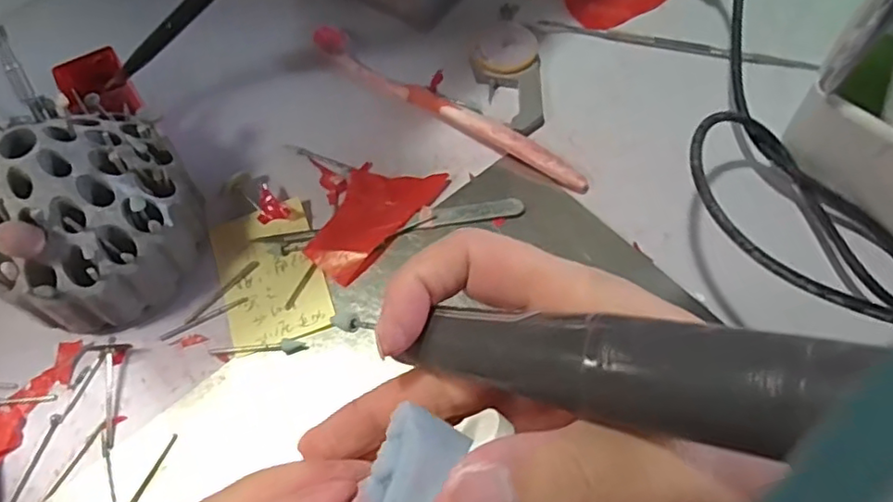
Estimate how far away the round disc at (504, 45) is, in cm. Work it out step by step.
Opposite edges: (471, 48), (538, 48)
Physical size parallel to the image plane ≈ 4.0 cm
Size in the image = 538 - 471 = 67 px
Focal length ≈ 610 px
Distance = focal length · physical size / size in the image = 610 · 4.0 / 67 = 36.4 cm
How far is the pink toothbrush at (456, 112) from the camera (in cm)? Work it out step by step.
Opposite edges: (312, 35), (587, 192)
Physical size parallel to the image plane ≈ 17.9 cm
Size in the image = √((587 - 312)² + (192 - 35)²) = 317 px
Distance = focal length · physical size / size in the image = 610 · 17.9 / 317 = 34.4 cm
